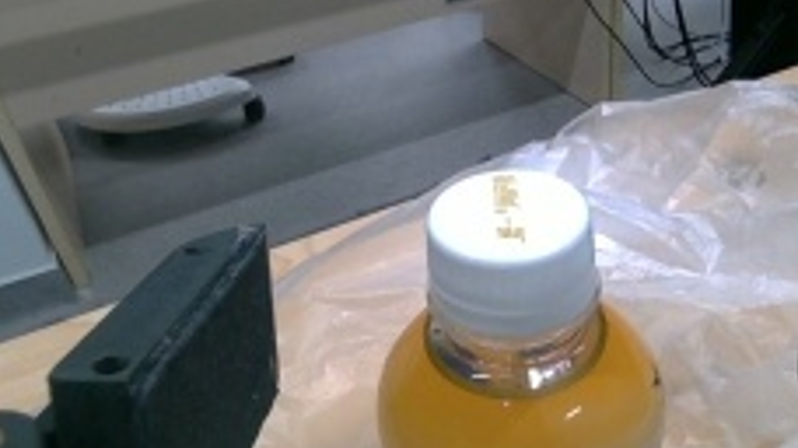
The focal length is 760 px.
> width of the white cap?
1 in
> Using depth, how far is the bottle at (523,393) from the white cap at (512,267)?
1 in
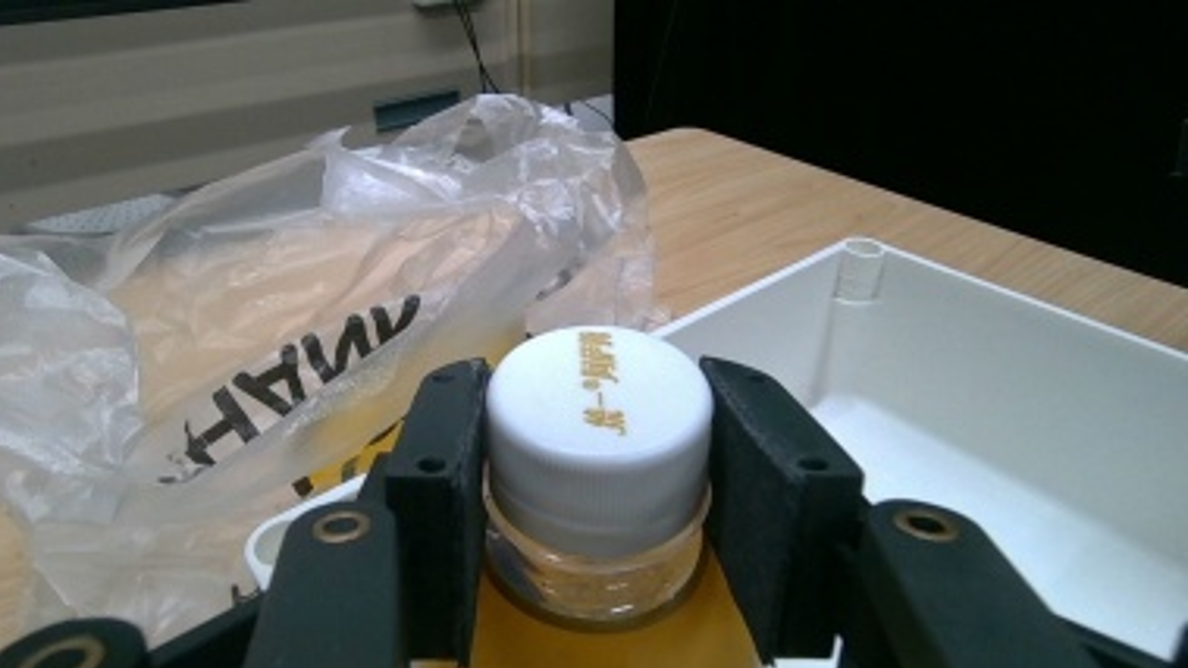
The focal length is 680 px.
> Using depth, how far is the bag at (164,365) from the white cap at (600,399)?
12 in
